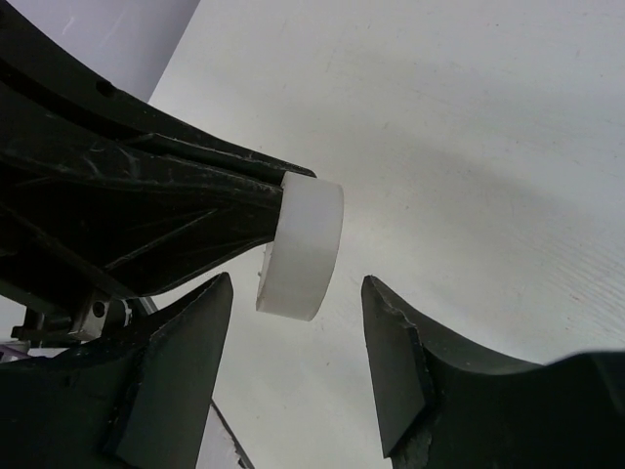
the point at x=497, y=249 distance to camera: 29 cm
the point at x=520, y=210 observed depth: 28 cm
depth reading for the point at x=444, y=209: 32 cm
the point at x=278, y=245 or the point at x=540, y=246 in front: the point at x=278, y=245
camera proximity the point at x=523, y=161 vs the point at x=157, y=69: the point at x=523, y=161
